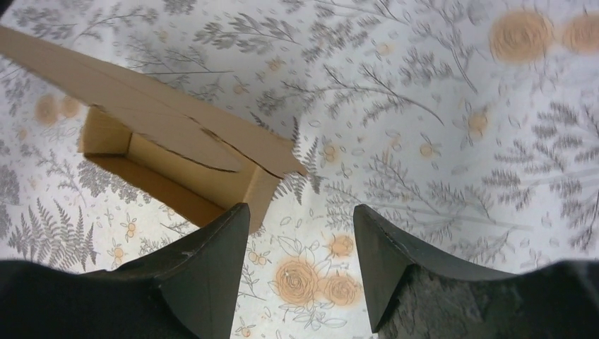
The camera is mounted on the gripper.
How much further along its pointing direction must the tool tip go to reach the level of the box at x=198, y=174?
Answer:
11.3 cm
The box at x=198, y=174 sits on which side of the fingers, left or right?
Answer:
Left
